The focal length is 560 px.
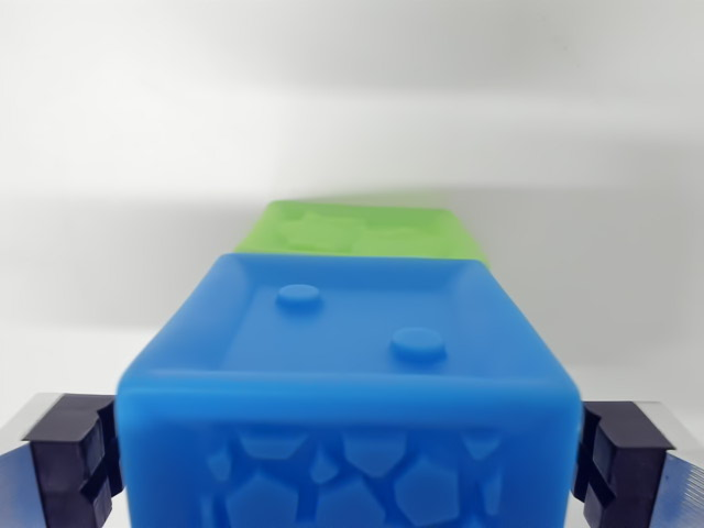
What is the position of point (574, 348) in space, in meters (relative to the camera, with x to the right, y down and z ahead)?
(0.066, 0.026, 0.174)

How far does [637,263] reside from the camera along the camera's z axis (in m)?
0.166

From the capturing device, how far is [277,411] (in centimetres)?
6.7

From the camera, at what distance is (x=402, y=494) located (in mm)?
71

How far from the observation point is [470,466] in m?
0.070

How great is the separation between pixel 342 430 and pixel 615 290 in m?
0.128

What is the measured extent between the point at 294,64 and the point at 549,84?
0.069 meters

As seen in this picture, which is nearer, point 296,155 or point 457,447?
point 457,447

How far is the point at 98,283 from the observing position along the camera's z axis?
0.558 feet

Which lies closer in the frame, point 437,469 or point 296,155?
point 437,469

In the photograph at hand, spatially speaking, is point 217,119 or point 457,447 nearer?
point 457,447

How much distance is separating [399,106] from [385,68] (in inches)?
0.41

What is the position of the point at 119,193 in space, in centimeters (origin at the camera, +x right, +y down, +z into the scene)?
(-7.0, -2.1, 16.2)

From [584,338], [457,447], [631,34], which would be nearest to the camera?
[457,447]

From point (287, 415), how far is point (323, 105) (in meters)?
0.107

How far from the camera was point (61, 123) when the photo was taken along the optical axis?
157mm

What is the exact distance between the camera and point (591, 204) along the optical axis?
0.161 m

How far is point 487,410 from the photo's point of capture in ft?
0.222

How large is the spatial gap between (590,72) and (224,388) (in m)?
0.134

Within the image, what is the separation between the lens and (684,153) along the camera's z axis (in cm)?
15.7

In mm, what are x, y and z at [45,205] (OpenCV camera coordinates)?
(-92, -18, 164)

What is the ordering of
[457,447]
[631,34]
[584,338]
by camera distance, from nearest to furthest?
[457,447] → [631,34] → [584,338]
